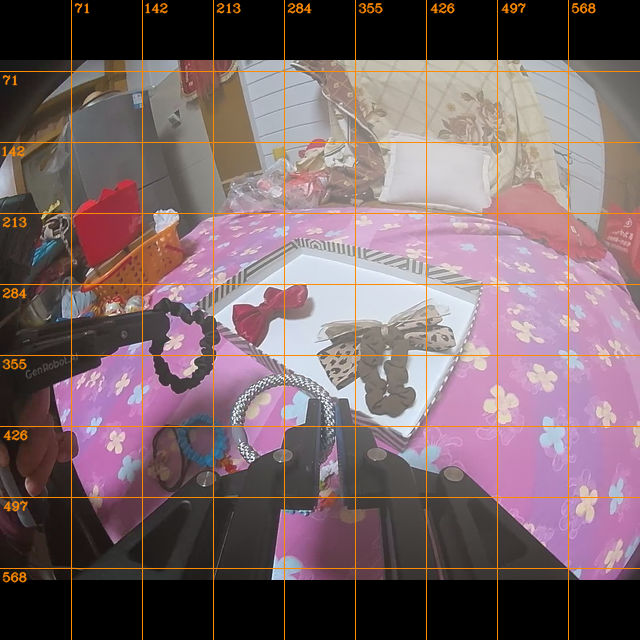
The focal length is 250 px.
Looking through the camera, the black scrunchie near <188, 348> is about 32 cm away.
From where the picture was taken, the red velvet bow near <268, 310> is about 31 cm away.
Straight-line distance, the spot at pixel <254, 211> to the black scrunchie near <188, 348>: 68 cm.
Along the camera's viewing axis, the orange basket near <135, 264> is 46 cm out.
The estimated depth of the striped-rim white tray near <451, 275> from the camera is 28 cm.
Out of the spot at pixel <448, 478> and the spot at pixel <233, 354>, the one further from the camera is the spot at pixel <233, 354>.
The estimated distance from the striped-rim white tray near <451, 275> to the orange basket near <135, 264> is 66 cm.
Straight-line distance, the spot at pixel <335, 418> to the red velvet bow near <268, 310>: 23 cm.
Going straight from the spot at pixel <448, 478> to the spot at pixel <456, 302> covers 28 cm.
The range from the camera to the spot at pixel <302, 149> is 92 cm.
